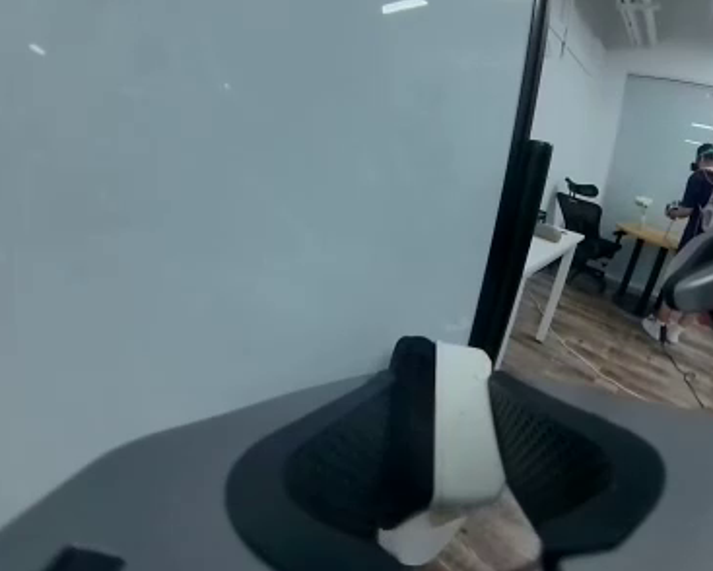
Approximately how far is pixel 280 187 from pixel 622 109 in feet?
11.06

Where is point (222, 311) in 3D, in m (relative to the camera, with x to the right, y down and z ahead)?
(-0.044, 0.009, 0.098)

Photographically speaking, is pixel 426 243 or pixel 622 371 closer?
pixel 426 243

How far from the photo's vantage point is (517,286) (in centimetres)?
20.2

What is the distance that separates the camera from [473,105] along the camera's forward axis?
0.12 meters

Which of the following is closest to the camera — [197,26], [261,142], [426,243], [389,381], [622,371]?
[197,26]

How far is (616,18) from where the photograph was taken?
131.1 cm

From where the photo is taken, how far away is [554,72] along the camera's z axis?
4.533 ft

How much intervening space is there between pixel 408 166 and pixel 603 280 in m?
3.00

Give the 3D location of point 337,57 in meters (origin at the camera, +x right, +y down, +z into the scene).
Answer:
(-0.010, -0.070, 0.076)

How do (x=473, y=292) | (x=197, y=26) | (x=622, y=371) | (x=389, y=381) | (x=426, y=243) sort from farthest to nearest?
(x=622, y=371)
(x=473, y=292)
(x=426, y=243)
(x=389, y=381)
(x=197, y=26)

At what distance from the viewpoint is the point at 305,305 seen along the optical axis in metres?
0.12

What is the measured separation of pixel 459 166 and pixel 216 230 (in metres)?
0.11

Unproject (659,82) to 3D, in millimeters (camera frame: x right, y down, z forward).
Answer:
(2712, -1806, 1339)

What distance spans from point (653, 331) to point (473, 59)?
2617 millimetres

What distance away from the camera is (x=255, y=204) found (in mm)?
88

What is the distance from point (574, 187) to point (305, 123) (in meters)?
2.70

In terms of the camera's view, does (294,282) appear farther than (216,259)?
Yes

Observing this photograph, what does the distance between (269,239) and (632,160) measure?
3.28 metres

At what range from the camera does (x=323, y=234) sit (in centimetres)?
10.6

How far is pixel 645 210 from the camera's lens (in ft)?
5.37

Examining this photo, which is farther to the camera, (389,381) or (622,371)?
(622,371)

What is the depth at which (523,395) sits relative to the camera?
0.08m
